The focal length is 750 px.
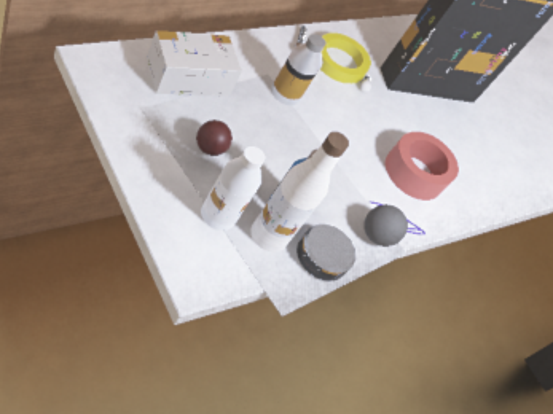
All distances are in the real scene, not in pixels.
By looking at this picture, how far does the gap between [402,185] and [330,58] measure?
0.284 m

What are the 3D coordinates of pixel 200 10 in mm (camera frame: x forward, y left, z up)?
(1578, 164, 418)

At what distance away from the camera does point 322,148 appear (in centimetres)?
97.2

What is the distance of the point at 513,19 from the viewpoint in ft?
4.446

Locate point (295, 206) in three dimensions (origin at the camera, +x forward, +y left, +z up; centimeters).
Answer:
(102.9, -2.5, 0.1)

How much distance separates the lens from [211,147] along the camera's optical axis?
3.747ft

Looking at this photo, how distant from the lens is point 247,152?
39.69 inches

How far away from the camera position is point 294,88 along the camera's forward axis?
1285mm

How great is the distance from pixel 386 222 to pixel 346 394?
3.627ft

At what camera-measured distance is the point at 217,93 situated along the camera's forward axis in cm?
125.5

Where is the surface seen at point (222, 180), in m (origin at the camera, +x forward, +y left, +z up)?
(1.037, 0.076, 0.036)

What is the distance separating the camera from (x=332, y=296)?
2.321 m

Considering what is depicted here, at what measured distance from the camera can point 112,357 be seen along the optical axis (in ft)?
6.288

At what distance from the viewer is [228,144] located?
1.153m
